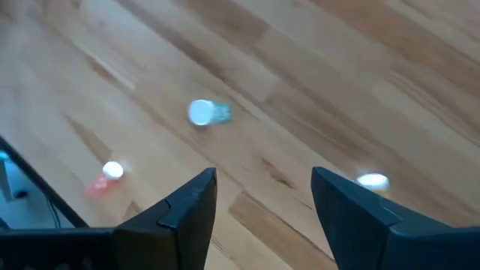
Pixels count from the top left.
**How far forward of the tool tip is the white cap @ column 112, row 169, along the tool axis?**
~21.1 centimetres.

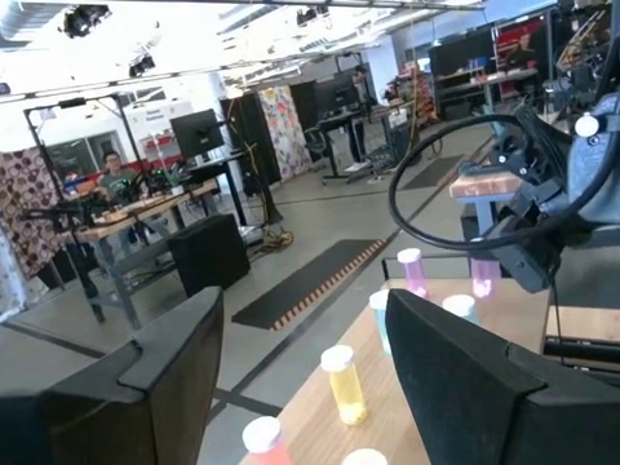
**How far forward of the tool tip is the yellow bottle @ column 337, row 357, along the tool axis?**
~19.1 centimetres.

